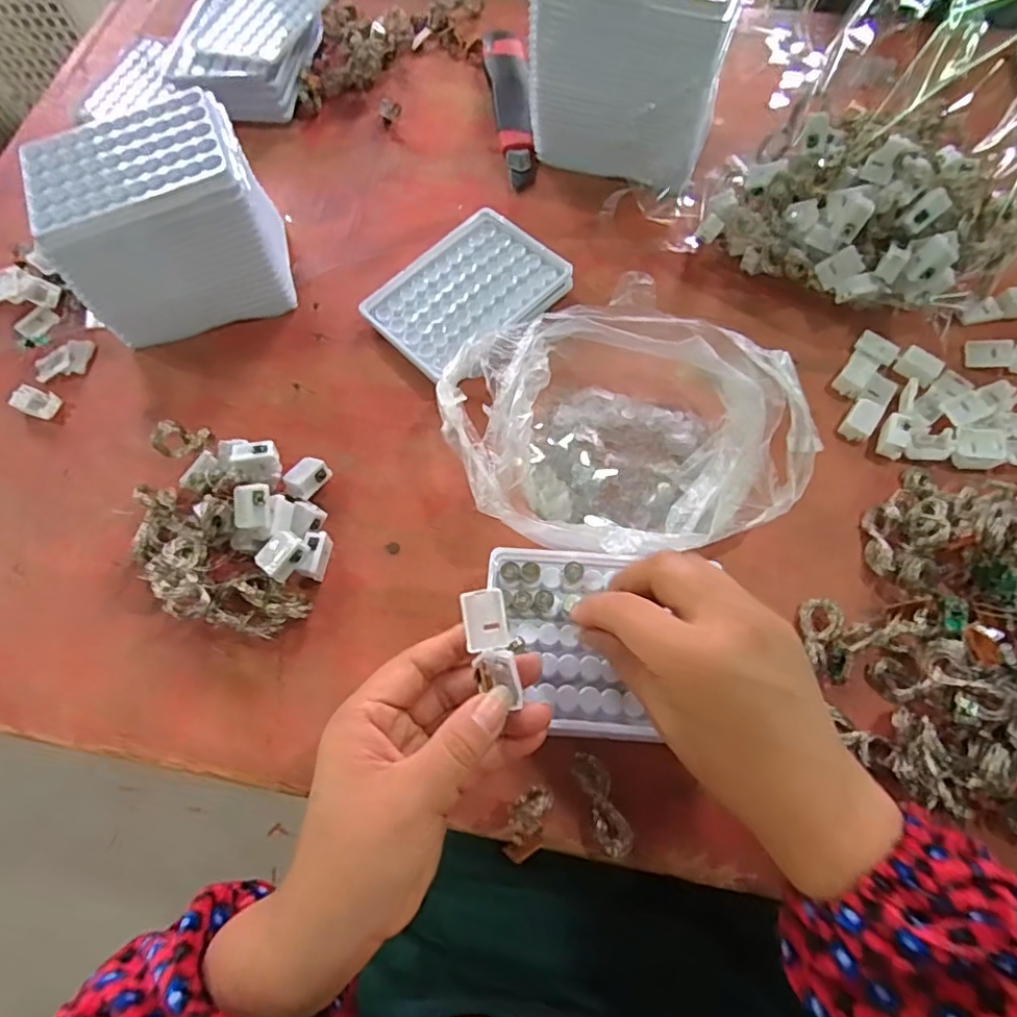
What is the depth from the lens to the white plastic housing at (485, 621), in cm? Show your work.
Edges: (480, 589), (489, 652)
Actual span parallel to the image plane ≈ 2.9 cm
Span in pixels = √((489 − 480)² + (652 − 589)²) = 64 px
Focal length ≈ 590 px
Distance = focal length × actual span / span in pixels = 590 × 2.9 / 64 = 26.7 cm
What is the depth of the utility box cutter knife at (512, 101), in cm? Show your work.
Edges: (501, 30), (518, 192)
Actual span parallel to the image plane ≈ 14.1 cm
Span in pixels = √((518 − 501)² + (192 − 30)²) = 163 px
Distance = focal length × actual span / span in pixels = 590 × 14.1 / 163 = 51.0 cm
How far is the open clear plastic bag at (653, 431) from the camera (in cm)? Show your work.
Edges: (441, 431), (816, 431)
Actual span parallel to the image plane ≈ 23.2 cm
Span in pixels = 816 − 441 = 375 px
Distance = focal length × actual span / span in pixels = 590 × 23.2 / 375 = 36.5 cm
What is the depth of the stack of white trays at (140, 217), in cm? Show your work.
Edges: (121, 115), (194, 336)
Actual span parallel to the image plane ≈ 16.3 cm
Span in pixels = √((194 − 121)² + (336 − 115)²) = 233 px
Distance = focal length × actual span / span in pixels = 590 × 16.3 / 233 = 41.3 cm
